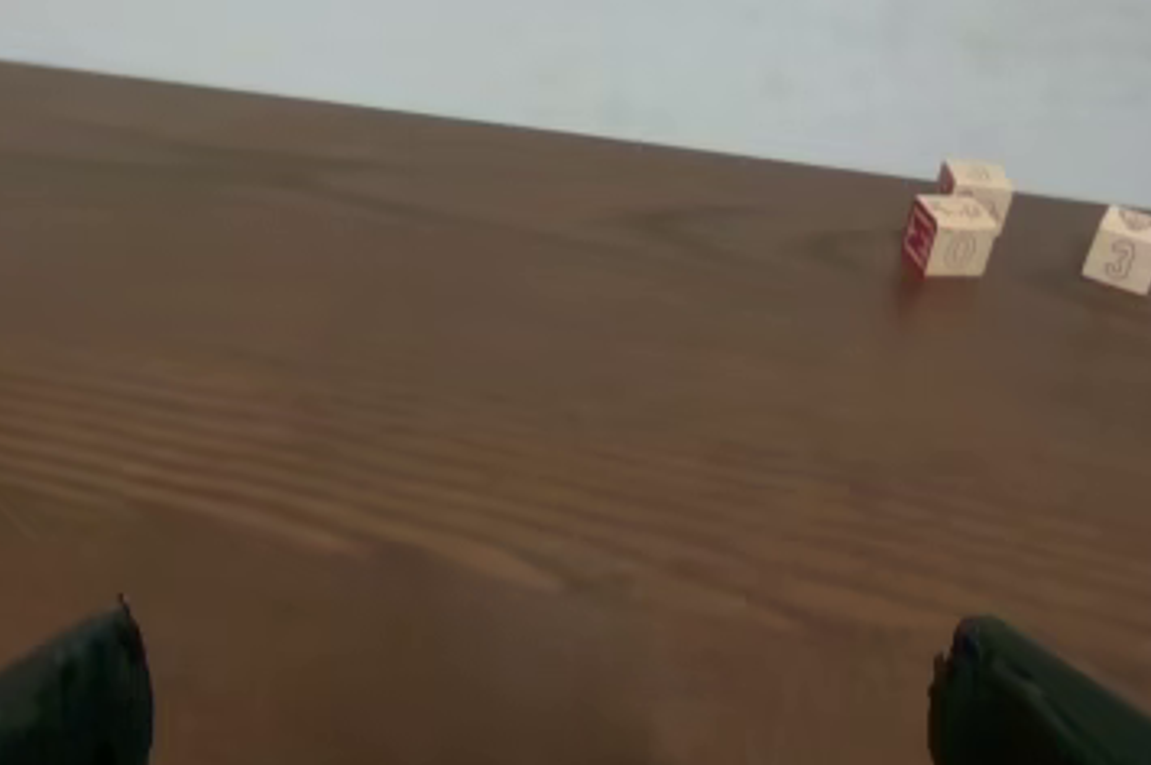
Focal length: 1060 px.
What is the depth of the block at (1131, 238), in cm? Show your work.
Real span ≈ 3.8 cm
Endpoints: (1116, 286), (1141, 212)
Span in pixels = √((1141 − 1116)² + (286 − 212)²) = 78 px
Distance = focal length × real span ÷ span in pixels = 1060 × 3.8 ÷ 78 = 51.6 cm
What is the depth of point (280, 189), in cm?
54.1
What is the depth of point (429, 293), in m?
0.467
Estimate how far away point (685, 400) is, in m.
0.411
